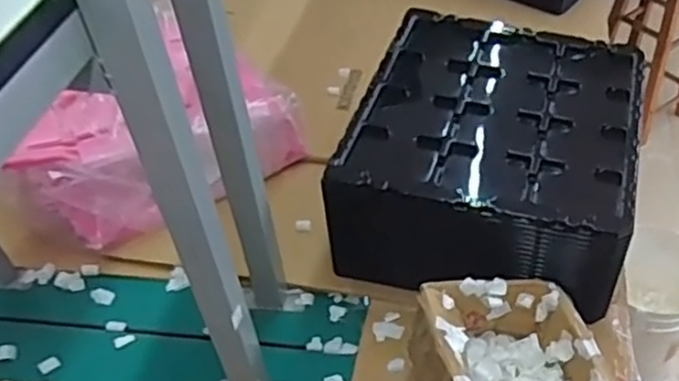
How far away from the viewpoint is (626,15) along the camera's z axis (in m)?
2.447

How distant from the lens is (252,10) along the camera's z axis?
1440 mm

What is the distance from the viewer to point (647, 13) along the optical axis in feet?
7.869

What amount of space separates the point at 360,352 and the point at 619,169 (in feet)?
1.230

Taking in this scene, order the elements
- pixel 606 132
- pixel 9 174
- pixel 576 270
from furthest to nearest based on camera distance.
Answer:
pixel 9 174, pixel 606 132, pixel 576 270

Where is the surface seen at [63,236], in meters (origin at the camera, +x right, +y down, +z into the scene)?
(-0.331, 0.065, 0.995)

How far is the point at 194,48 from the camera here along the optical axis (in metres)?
0.668

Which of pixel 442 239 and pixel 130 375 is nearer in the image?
pixel 442 239

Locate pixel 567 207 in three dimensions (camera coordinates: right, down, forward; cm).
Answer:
(25.2, 1.7, 75.1)

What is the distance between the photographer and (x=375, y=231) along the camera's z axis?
0.828 m

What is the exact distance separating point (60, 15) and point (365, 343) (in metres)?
0.495

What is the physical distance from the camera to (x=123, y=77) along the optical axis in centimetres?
51.3

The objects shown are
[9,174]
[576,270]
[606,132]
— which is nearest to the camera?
[576,270]

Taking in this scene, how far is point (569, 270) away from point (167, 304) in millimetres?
490

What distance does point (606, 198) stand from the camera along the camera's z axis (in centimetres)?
75.4

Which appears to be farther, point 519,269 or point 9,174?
point 9,174

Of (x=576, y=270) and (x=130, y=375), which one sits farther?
(x=130, y=375)

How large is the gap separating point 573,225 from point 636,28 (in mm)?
1970

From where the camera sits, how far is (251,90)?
110.6 centimetres

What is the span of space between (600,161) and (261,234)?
400 mm

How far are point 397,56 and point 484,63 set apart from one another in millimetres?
117

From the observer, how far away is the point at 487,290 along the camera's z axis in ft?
2.445

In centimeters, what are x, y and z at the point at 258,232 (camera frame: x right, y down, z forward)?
(-8.0, 4.9, 80.6)
